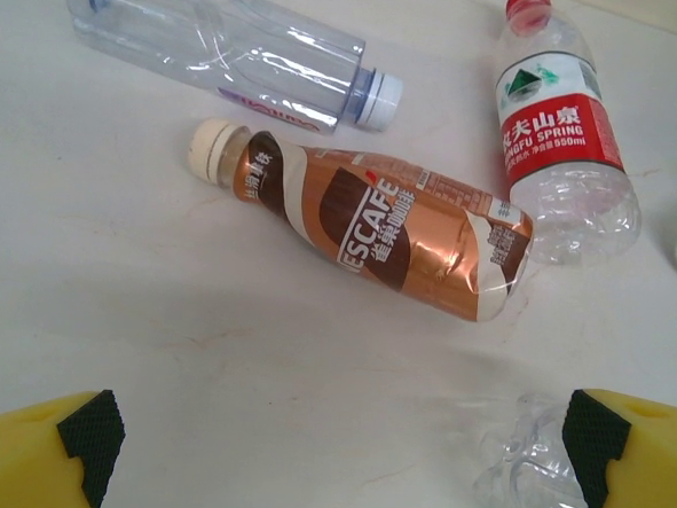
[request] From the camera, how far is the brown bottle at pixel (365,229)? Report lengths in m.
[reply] approximately 0.193m
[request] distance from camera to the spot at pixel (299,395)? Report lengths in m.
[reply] approximately 0.199m
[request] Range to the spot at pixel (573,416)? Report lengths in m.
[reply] approximately 0.091m
